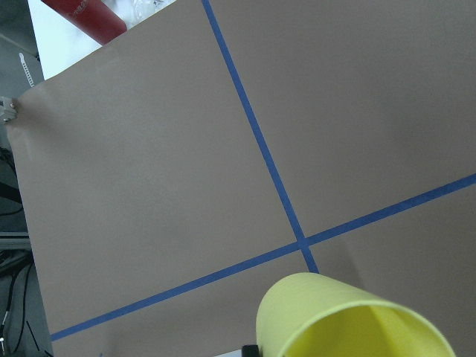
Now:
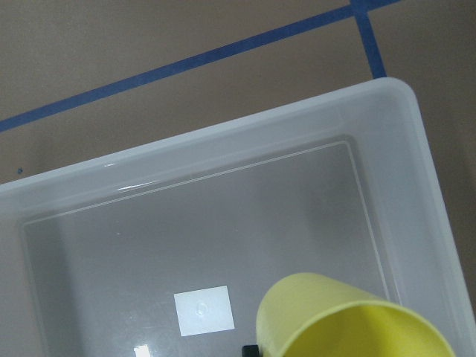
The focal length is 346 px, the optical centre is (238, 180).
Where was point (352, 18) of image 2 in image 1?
[299, 250]
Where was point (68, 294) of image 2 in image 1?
out of view
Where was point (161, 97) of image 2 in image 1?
[183, 307]
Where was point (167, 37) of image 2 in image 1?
[185, 266]
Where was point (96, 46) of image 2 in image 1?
[142, 272]
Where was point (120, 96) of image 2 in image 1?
[159, 306]
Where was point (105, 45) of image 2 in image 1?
[148, 271]
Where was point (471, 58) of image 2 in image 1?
[382, 279]
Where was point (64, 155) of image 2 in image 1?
[127, 346]
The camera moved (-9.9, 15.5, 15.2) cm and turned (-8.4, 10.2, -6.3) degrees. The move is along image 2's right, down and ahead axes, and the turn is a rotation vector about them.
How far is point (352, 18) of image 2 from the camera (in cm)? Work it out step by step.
Same point in image 1: (299, 250)
Lens distortion: small
Corrected for the turn = (299, 250) rotated by (8.4, -10.2, 6.3) degrees = (231, 200)
Disparity in y = 200 − 18 = 182 px
Pixels from centre = 200 − 180 = 20 px
Depth = (focal length × move down − pixels from centre × move ahead) ÷ disparity = (346 × 15.5 − 20 × 15.2) ÷ 182 = (5363 − 304) ÷ 182 = 5059 ÷ 182 = 27.8 cm
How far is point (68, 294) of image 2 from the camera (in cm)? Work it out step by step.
Same point in image 1: out of view, so can't triangulate
Estimated depth ≈ 29.7 cm
